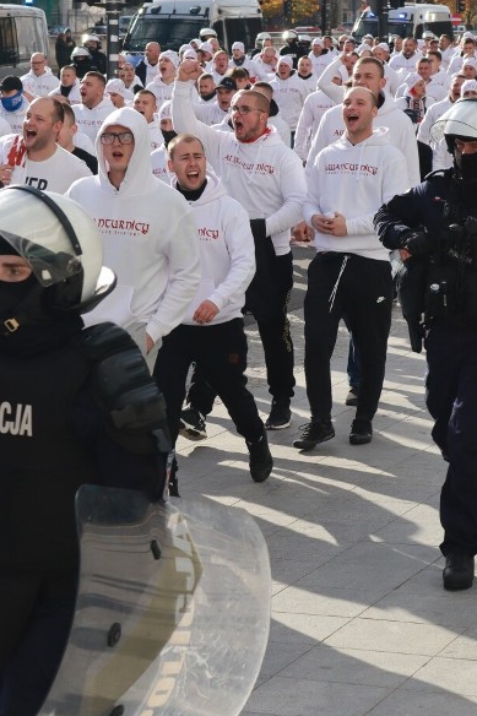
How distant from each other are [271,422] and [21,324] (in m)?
6.39

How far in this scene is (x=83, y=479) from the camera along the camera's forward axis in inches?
150

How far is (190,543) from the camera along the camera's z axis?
3.63m

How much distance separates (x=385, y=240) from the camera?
23.7 ft

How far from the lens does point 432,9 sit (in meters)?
54.9

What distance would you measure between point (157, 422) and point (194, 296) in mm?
3952

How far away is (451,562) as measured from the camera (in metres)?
7.05

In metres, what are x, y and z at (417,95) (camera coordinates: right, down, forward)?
(2.18, -3.20, 22.12)

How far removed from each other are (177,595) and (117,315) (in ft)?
12.8

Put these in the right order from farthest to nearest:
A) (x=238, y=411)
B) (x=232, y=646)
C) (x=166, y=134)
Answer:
(x=166, y=134) → (x=238, y=411) → (x=232, y=646)

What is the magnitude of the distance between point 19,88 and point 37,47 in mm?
13914

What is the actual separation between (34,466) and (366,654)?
2708mm

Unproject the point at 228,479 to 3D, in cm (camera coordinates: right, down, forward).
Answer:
(-5, 60, 896)

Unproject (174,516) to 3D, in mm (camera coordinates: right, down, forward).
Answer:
(-126, 314, 3631)

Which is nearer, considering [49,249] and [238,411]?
[49,249]

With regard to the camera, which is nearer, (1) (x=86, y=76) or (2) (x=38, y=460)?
(2) (x=38, y=460)

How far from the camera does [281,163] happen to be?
10.3 m

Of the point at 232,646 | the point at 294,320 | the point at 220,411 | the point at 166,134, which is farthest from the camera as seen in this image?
the point at 166,134

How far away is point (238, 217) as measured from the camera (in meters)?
8.92

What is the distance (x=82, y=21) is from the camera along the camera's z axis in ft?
232

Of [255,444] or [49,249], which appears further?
[255,444]

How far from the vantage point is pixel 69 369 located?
3.78m

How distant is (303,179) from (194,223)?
8.94 feet
